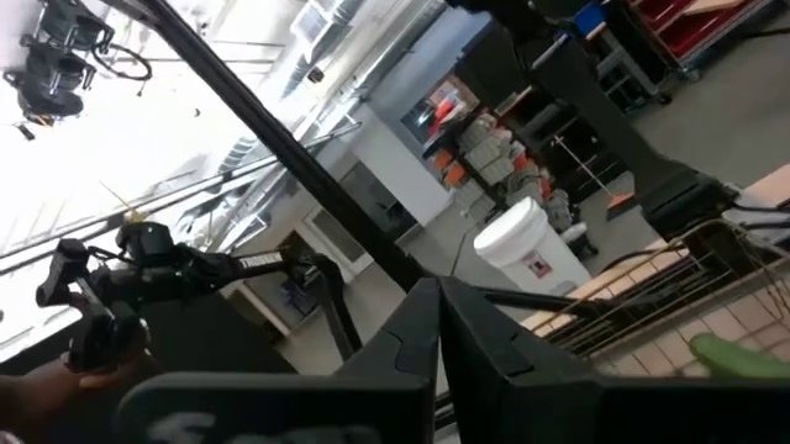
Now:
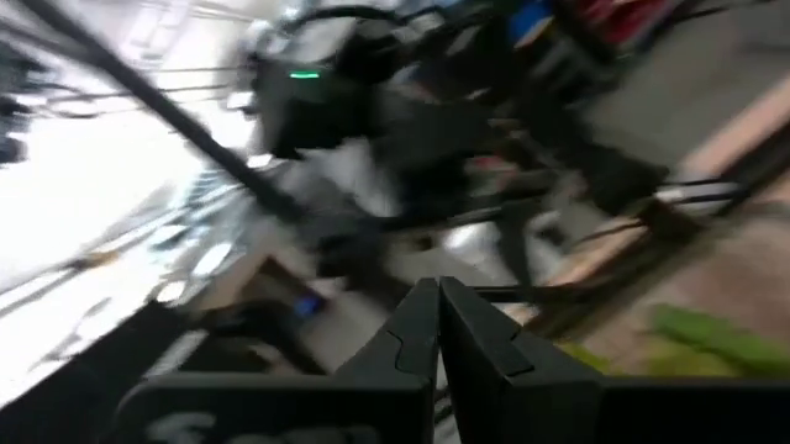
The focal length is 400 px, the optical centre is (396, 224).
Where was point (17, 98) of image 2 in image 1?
[79, 54]
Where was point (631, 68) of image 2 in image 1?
[687, 83]
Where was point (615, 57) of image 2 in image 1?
[676, 69]
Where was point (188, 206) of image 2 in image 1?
[221, 175]
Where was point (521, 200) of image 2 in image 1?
moved
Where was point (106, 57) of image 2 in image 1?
[170, 18]
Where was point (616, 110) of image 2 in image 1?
[666, 125]
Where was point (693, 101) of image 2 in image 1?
[753, 124]
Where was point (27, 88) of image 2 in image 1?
[88, 45]
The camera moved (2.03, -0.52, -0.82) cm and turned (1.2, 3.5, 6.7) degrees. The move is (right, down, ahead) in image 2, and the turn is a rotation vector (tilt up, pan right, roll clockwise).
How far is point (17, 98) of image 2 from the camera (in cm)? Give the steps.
Match in image 1: (79, 54)
Lens distortion: small
With the camera's turn undone = (79, 54) rotated by (-1.2, -3.5, -6.7) degrees = (21, 96)
Disparity in x = 21 - 17 = 4 px, too small to triangulate
Depth ≈ 204.4 cm
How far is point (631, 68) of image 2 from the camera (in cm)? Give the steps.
Match in image 1: (687, 83)
Lens distortion: small
With the camera's turn undone = (687, 83) rotated by (-1.2, -3.5, -6.7) degrees = (632, 68)
Disparity in x = 632 - 631 = 1 px, too small to triangulate
Depth ≈ 373.0 cm
